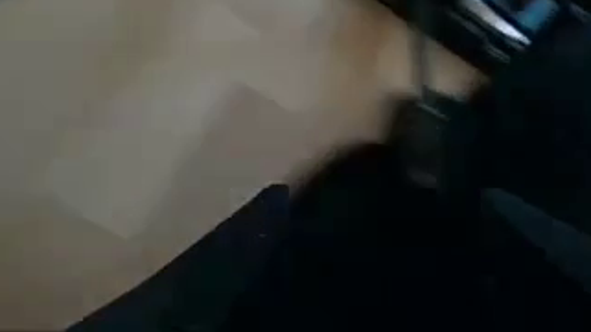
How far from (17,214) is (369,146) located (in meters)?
0.207

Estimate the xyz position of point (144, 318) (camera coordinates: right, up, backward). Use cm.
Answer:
(-1.5, -1.5, -6.3)

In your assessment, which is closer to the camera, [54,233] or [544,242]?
[544,242]

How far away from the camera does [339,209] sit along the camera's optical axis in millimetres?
304

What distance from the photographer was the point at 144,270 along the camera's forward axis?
237 mm

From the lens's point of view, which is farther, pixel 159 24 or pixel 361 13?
pixel 361 13

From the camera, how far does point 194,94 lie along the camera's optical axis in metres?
0.319

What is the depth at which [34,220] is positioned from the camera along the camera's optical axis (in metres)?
0.227

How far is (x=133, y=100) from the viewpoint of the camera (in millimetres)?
293

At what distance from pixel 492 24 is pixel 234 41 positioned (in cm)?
30.7

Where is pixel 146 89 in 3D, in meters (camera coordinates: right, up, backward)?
(-0.075, 0.039, -0.302)

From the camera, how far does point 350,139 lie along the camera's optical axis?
36.3 centimetres

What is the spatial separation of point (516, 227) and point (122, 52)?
10.44 inches

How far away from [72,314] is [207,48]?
0.184 metres

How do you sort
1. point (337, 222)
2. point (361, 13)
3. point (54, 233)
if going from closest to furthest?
point (54, 233) < point (337, 222) < point (361, 13)

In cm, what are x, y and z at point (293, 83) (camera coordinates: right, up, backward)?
(-0.1, 5.2, -37.3)

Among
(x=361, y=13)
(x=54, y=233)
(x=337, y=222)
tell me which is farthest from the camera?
(x=361, y=13)

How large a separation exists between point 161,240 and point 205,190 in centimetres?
3.8

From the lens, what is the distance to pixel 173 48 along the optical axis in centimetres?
33.4

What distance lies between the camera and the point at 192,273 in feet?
0.239

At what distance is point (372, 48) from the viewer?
45.8 cm

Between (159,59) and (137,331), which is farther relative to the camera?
(159,59)

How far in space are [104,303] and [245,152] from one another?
11.3cm
